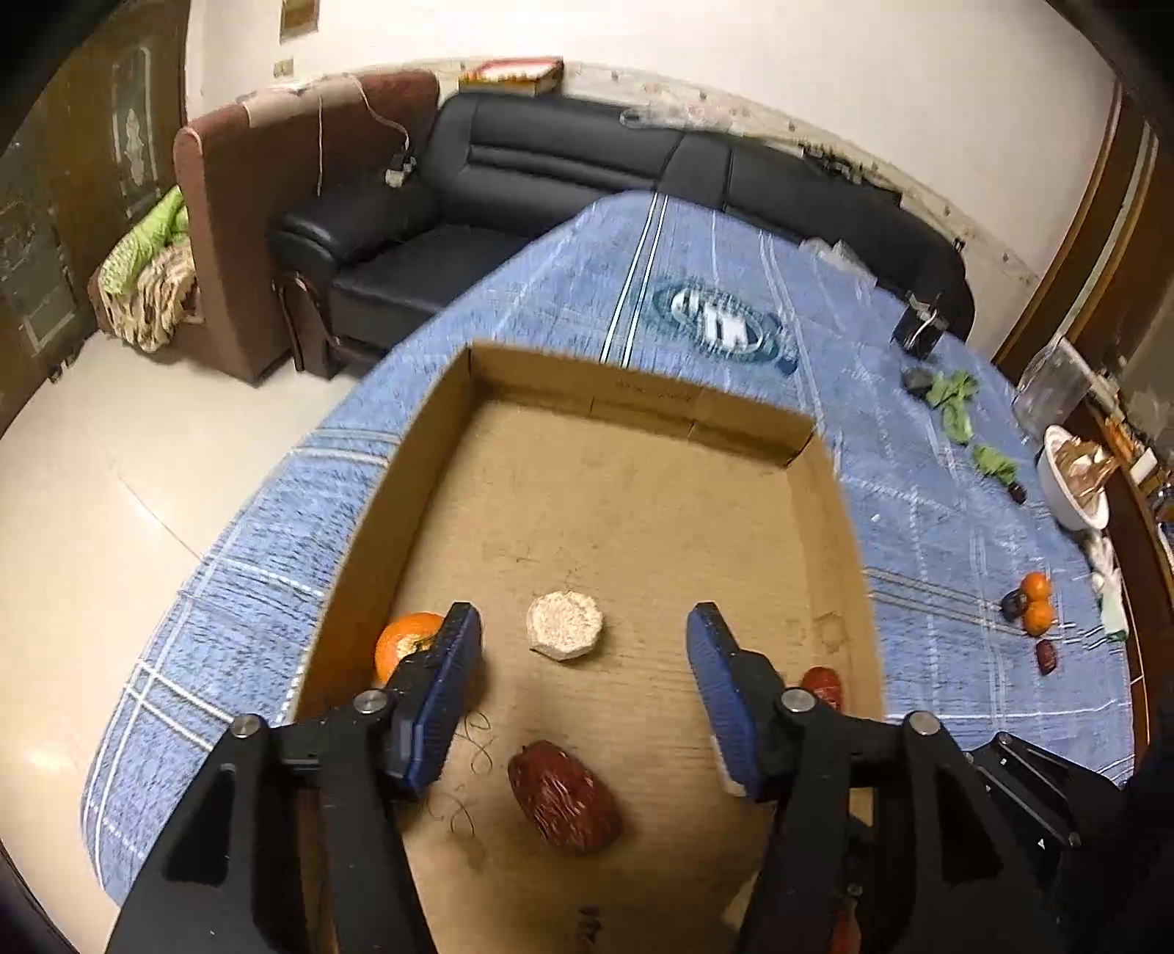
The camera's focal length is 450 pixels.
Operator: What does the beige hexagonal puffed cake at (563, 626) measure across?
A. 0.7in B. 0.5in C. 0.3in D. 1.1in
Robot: D
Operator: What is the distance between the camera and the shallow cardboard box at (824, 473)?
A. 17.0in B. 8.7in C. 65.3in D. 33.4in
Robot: B
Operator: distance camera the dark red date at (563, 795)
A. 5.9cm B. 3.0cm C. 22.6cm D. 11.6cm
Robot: D
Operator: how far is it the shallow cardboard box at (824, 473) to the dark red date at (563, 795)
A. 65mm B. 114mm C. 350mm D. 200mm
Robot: D
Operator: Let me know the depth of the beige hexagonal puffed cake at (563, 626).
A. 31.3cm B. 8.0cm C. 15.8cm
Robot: C
